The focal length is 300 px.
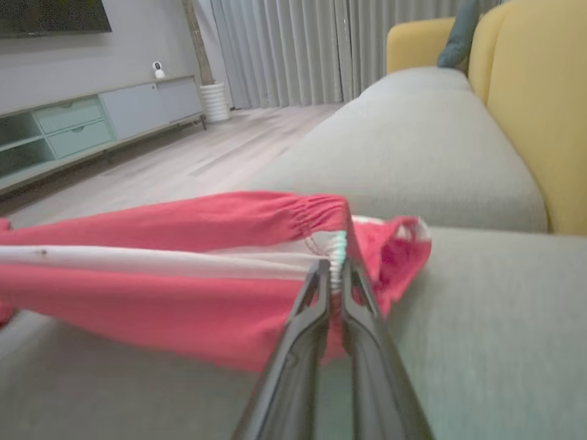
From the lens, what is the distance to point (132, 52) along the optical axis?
2.814 metres

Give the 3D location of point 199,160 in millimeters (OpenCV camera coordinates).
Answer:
(-638, -403, 2203)

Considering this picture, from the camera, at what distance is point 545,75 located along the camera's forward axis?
53.8 cm

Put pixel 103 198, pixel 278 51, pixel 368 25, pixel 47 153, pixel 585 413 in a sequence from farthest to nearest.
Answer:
pixel 278 51
pixel 368 25
pixel 47 153
pixel 103 198
pixel 585 413

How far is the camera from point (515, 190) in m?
0.440

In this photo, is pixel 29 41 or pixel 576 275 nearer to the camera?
pixel 576 275

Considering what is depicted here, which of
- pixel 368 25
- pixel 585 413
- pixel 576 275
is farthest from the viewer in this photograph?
pixel 368 25

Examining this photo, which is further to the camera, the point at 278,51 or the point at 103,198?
the point at 278,51

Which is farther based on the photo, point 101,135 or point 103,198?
point 101,135

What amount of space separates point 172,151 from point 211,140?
326 mm

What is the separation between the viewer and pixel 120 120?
242.0 cm

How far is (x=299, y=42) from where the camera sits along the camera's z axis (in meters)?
3.528

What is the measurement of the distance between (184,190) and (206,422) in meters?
1.637

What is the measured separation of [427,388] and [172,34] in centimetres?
375.1

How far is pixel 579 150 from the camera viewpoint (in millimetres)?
377

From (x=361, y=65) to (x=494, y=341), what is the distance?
3738 millimetres

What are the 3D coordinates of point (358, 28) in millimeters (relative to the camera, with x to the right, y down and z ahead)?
(688, -2013, 3243)

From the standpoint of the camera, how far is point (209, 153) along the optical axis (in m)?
2.353

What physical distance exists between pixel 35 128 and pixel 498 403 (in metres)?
2.506

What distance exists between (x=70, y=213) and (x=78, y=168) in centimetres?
103.0

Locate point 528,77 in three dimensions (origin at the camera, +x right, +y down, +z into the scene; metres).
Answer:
(0.538, -0.332, 0.645)

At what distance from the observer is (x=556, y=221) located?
41.9cm

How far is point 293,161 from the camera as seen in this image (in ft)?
2.157
